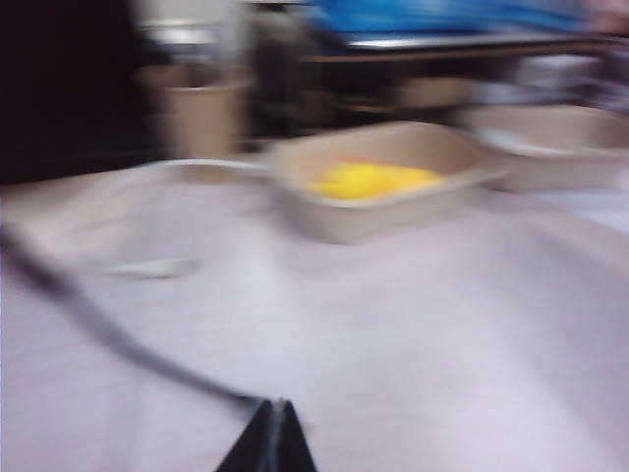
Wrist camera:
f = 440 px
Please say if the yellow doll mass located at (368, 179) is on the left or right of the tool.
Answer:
right
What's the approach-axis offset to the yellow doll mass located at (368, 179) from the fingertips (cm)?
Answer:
28.0 centimetres
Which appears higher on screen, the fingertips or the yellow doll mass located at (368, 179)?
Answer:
the yellow doll mass located at (368, 179)
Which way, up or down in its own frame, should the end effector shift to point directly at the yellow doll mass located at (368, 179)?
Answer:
down
